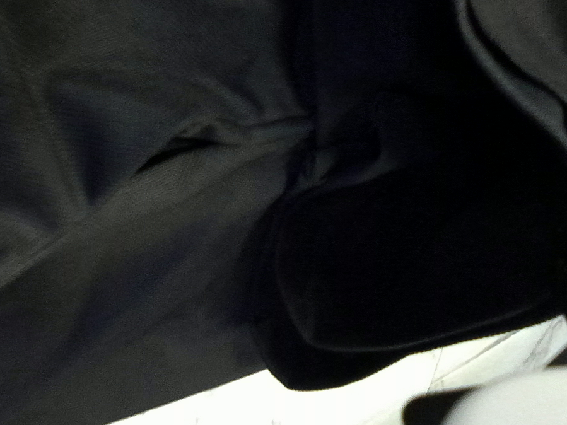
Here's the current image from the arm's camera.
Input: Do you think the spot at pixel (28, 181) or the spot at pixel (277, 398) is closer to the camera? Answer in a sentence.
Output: When the spot at pixel (28, 181) and the spot at pixel (277, 398) are compared by distance to the camera, the closer is the spot at pixel (28, 181).
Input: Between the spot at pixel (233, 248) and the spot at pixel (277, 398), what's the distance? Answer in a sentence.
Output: The vector from the spot at pixel (233, 248) to the spot at pixel (277, 398) has a length of 4.9 inches.
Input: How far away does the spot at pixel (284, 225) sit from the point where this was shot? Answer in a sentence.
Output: In this image, the depth of the spot at pixel (284, 225) is roughly 7.5 inches.
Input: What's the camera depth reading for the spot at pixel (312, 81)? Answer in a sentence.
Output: In camera coordinates, the spot at pixel (312, 81) has a depth of 6.4 inches.
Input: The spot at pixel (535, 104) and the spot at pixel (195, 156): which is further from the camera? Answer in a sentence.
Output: Comparing how far the spot at pixel (535, 104) and the spot at pixel (195, 156) are from the camera, the farther is the spot at pixel (195, 156).
